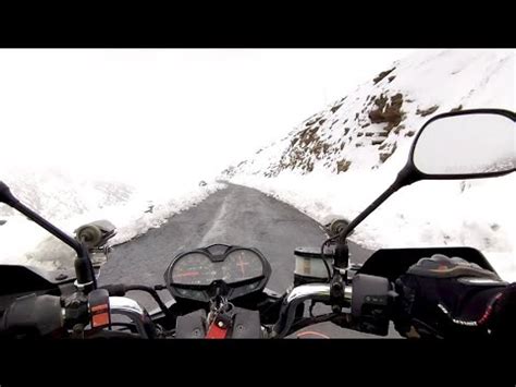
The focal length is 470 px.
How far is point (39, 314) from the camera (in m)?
0.614
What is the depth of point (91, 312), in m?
0.637
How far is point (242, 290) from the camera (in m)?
0.792
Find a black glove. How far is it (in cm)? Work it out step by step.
Position in the image: (450, 300)
Opposite edges: (397, 299), (513, 301)
Span in the image = sqrt((513 - 397)^2 + (301 - 299)^2) = 116 px
Real span: about 16.2 cm
Distance = focal length * real span / span in the image = 470 * 16.2 / 116 = 65.6 cm
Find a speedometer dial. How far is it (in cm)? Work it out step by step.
Position in the image: (194, 269)
Opposite edges: (172, 270), (217, 269)
Span in the image = sqrt((217 - 172)^2 + (270 - 269)^2) = 45 px
Real span: about 7.5 cm
Distance = focal length * real span / span in the image = 470 * 7.5 / 45 = 78.3 cm
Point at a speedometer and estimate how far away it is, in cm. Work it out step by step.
Position in the image: (217, 273)
Opposite edges: (164, 278), (270, 267)
Span in the image = sqrt((270 - 164)^2 + (278 - 267)^2) = 107 px
Real span: about 17.9 cm
Distance = focal length * real span / span in the image = 470 * 17.9 / 107 = 78.6 cm
